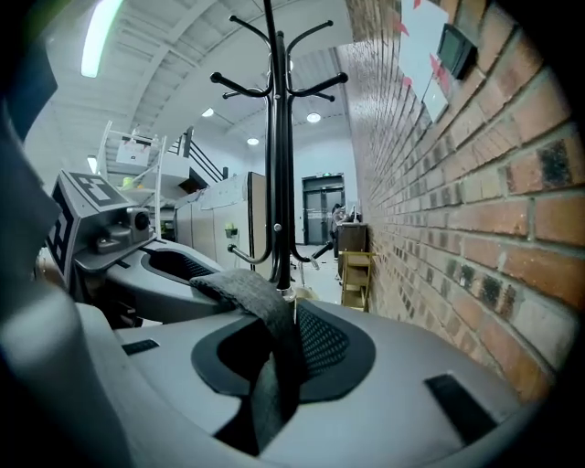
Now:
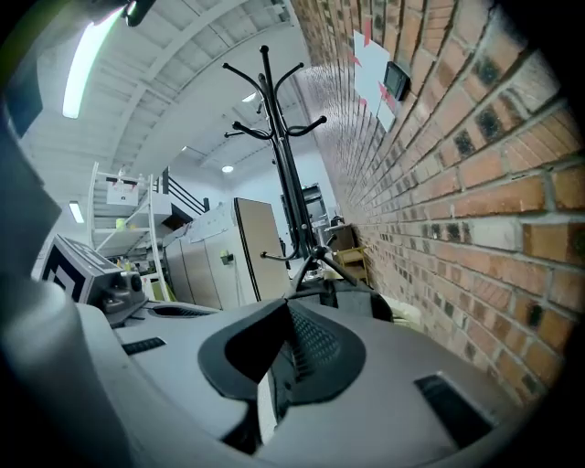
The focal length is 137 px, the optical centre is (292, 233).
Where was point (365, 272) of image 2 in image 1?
[367, 280]
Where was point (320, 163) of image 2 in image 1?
[350, 152]
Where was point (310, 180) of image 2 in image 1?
[336, 168]
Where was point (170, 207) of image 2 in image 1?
[188, 171]
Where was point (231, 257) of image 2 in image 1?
[235, 231]
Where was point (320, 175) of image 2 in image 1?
[347, 164]
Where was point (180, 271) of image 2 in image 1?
[187, 235]
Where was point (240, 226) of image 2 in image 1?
[250, 201]
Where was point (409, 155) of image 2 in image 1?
[458, 160]
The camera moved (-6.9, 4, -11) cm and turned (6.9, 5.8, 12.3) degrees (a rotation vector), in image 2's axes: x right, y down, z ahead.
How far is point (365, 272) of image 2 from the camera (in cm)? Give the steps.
In image 1: (367, 280)
Lens distortion: too large to triangulate
Depth by eye ≈ 150.2 cm
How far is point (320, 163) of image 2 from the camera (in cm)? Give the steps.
In image 1: (350, 152)
Lens distortion: too large to triangulate
Depth by eye ≈ 486.1 cm
